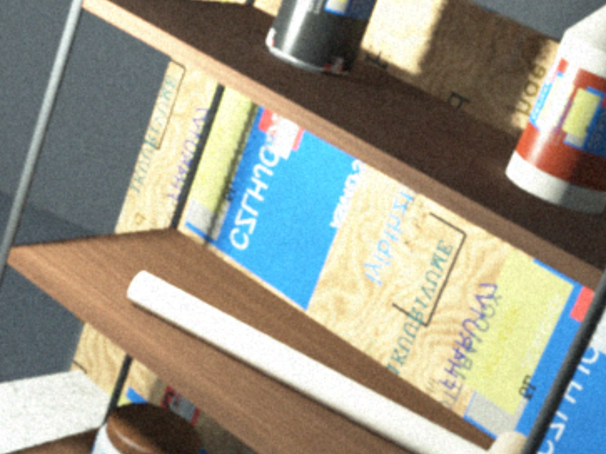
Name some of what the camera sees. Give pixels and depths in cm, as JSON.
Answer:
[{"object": "bottle", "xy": [595, 102], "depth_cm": 80.4}, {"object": "hammer", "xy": [344, 398], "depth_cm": 92.5}]

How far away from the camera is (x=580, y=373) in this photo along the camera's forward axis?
98.6 cm

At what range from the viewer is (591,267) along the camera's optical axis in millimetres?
728

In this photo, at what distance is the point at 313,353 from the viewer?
3.344 feet

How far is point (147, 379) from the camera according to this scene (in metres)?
1.271

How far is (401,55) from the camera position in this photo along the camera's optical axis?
1.069 meters

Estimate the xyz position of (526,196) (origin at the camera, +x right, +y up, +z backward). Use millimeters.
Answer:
(137, 19, -819)

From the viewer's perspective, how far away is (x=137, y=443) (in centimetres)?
102.7

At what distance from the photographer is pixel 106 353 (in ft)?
4.285

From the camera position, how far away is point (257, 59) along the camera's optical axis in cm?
91.4
